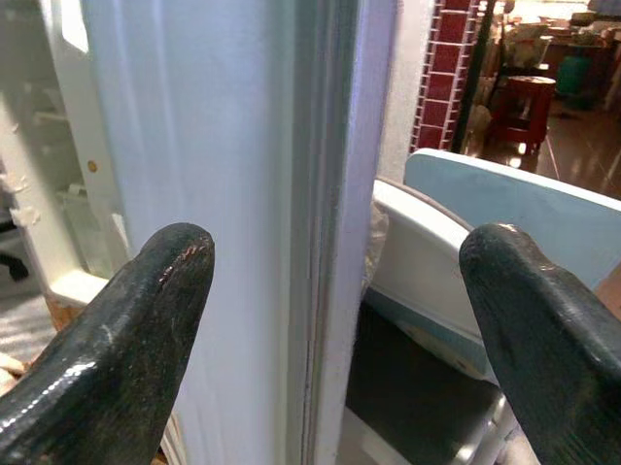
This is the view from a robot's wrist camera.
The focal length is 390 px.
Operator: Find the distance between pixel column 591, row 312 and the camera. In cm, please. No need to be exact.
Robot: Roughly 6 cm
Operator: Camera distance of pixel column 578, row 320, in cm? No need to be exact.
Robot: Roughly 6 cm
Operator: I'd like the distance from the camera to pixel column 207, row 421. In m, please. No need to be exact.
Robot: Roughly 0.30 m
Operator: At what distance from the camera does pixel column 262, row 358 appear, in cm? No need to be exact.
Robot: Roughly 26 cm
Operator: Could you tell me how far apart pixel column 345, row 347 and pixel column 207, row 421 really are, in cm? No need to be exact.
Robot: Roughly 14 cm
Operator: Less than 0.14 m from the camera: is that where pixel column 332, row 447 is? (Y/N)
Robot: N
